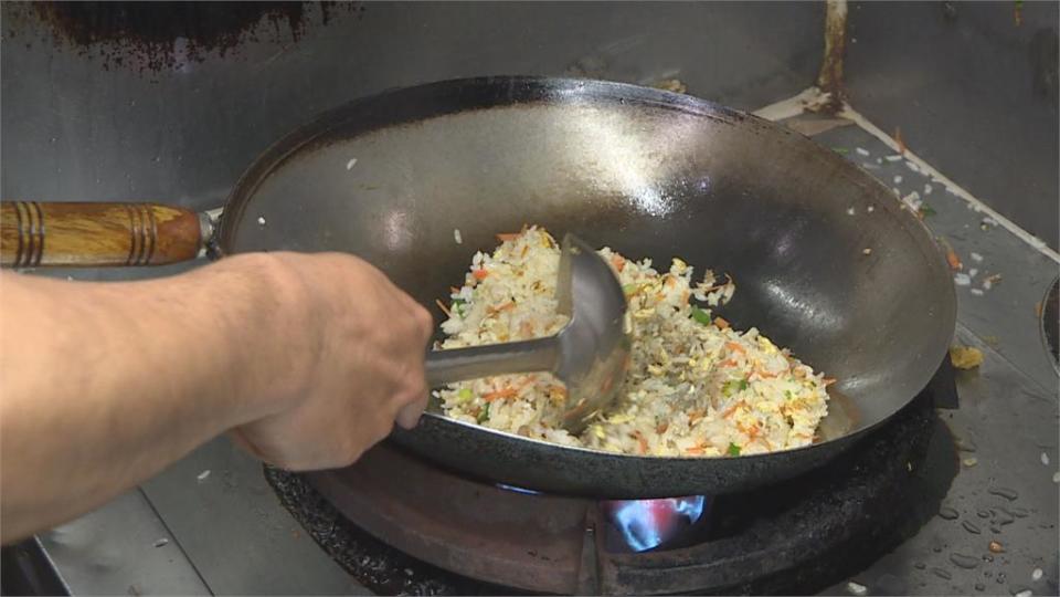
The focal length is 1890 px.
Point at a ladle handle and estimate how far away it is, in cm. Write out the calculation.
Pixel: (491, 360)
Edge pixels: (427, 369), (559, 351)
Apparent size = sqrt((559 - 427)^2 + (369 - 351)^2) = 133 px
Real size: about 6.1 cm
Distance from the camera = focal length * real size / apparent size = 1890 * 6.1 / 133 = 86.7 cm
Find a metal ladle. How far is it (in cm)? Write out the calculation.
Pixel: (565, 349)
Edge pixels: (431, 385), (625, 305)
Apparent size = sqrt((625 - 431)^2 + (385 - 305)^2) = 210 px
Real size: about 10.1 cm
Distance from the camera = focal length * real size / apparent size = 1890 * 10.1 / 210 = 90.9 cm
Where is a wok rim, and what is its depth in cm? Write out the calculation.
Pixel: (548, 97)
Edge pixels: (283, 136), (951, 318)
Apparent size = sqrt((951 - 283)^2 + (318 - 136)^2) = 692 px
Real size: about 37.5 cm
Distance from the camera = focal length * real size / apparent size = 1890 * 37.5 / 692 = 102.4 cm
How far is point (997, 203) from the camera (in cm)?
115.7
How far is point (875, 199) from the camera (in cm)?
101.8
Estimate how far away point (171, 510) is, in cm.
93.7
